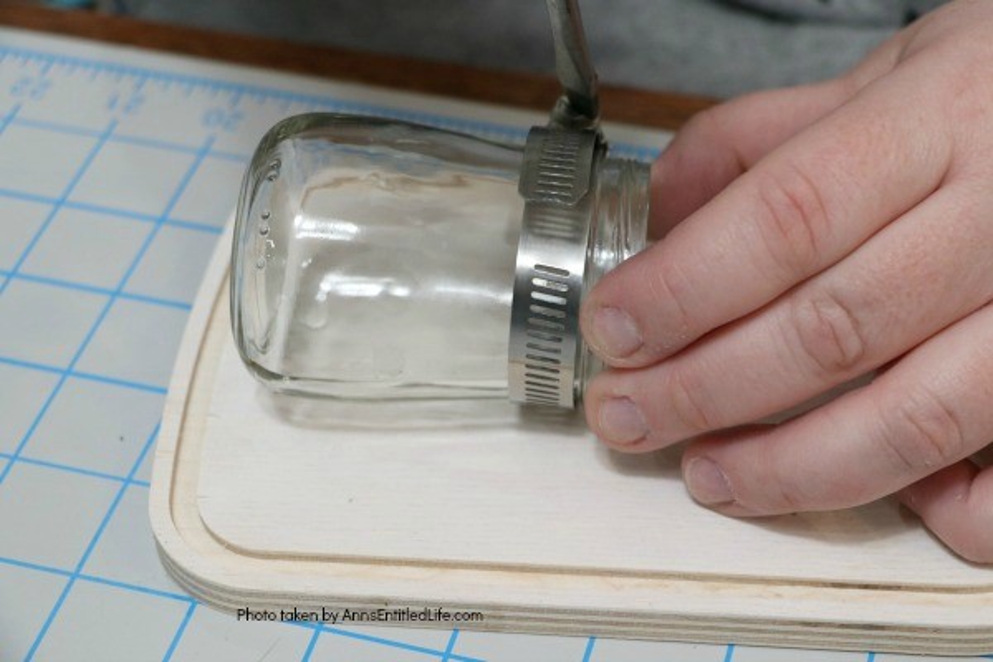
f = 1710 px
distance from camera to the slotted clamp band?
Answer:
approximately 33.0 centimeters
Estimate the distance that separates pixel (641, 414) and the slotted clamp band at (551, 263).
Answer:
approximately 3.4 centimeters
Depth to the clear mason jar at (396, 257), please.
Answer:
approximately 35.4 centimeters
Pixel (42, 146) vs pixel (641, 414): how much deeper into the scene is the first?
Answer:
approximately 10.9 centimeters
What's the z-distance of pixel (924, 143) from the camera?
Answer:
approximately 31.0 centimeters
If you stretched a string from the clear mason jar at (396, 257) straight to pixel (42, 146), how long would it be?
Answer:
approximately 13.5 centimeters
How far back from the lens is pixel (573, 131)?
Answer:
approximately 34.7 centimeters
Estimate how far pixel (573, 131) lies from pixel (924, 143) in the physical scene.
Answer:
approximately 7.2 centimeters
